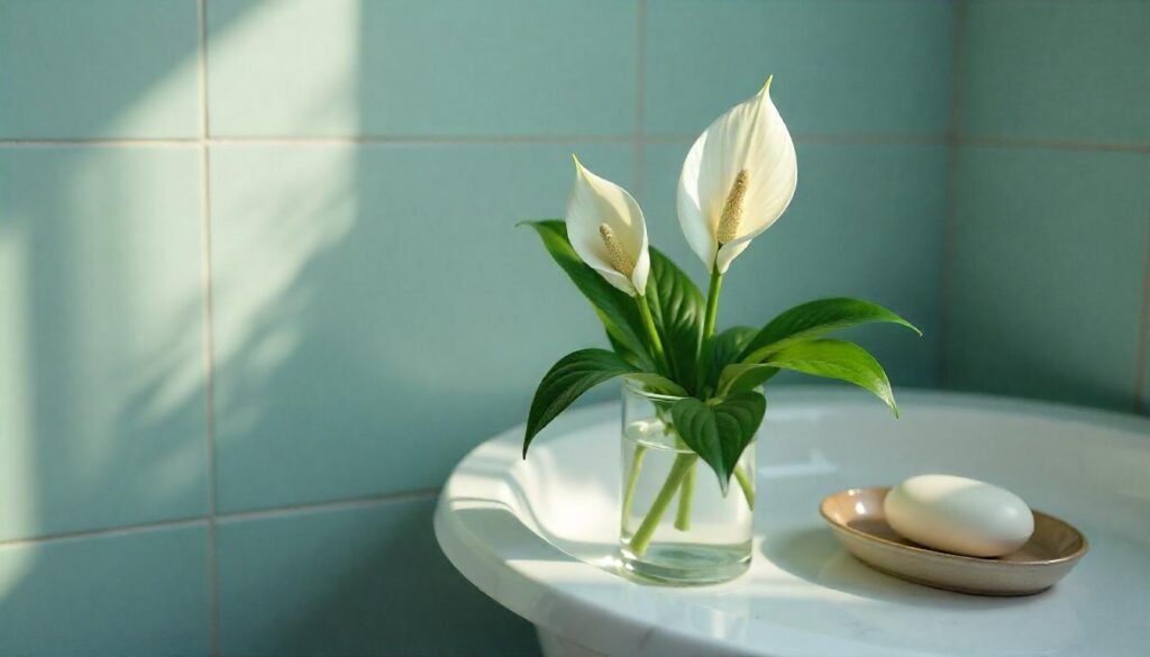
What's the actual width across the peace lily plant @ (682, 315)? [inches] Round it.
about 8 in
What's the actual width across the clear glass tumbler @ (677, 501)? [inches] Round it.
about 3 in
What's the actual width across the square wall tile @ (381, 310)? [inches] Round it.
about 13 in
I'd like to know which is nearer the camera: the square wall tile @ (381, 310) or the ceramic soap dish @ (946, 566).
the ceramic soap dish
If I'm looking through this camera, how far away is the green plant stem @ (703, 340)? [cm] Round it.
about 109 cm
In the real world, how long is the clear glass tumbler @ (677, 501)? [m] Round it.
about 0.12 m
